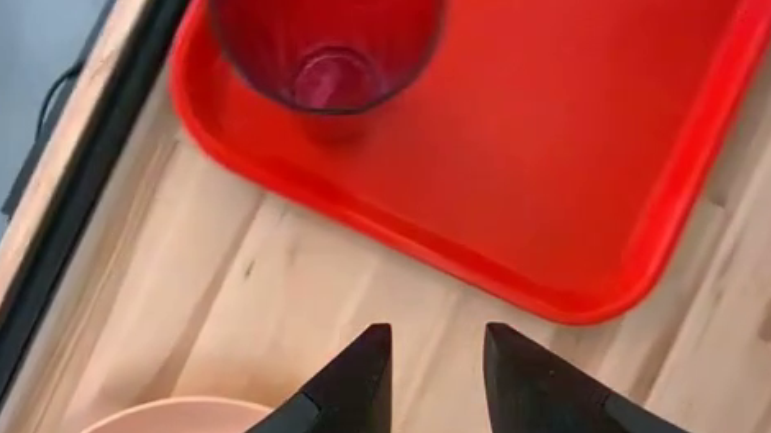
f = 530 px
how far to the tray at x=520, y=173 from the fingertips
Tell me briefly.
The straight-line distance between the gripper tips and the tray at x=520, y=173 is 28.5 cm.
